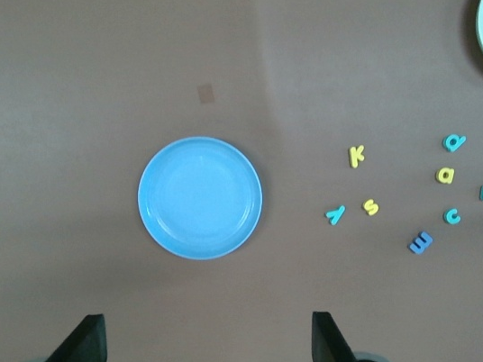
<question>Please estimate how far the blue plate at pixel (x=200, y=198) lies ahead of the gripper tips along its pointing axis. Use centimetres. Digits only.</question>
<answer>41.6</answer>
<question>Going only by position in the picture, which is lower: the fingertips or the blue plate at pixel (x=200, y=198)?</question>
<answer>the fingertips</answer>
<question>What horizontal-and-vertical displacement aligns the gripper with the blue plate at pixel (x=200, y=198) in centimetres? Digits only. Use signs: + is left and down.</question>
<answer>[4.3, -0.8]</answer>
